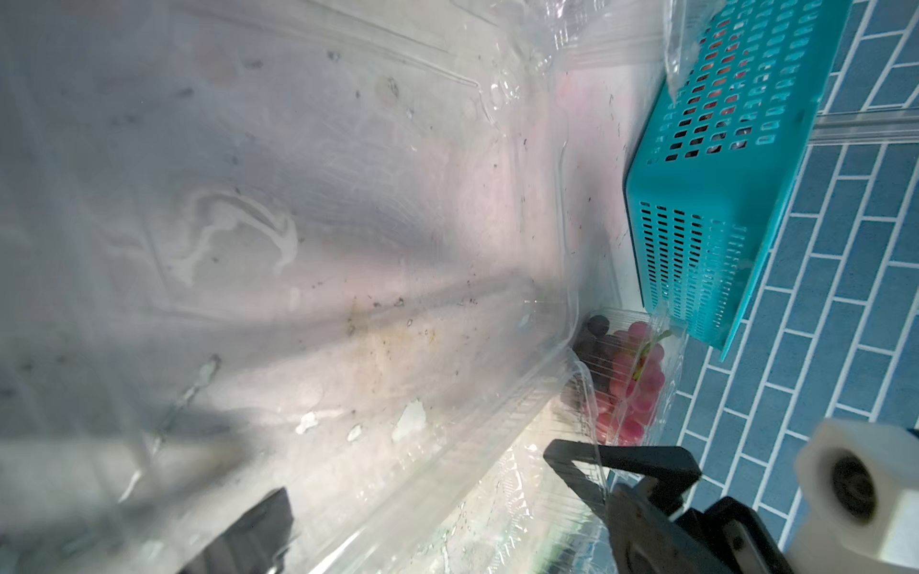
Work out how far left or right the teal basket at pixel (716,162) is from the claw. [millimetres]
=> 191 mm to the right.
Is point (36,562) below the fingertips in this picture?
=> Yes.
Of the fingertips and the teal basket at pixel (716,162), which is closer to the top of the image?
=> The teal basket at pixel (716,162) is nearer the top of the image than the fingertips.
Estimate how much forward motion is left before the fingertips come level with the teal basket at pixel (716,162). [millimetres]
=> Looks like 186 mm.
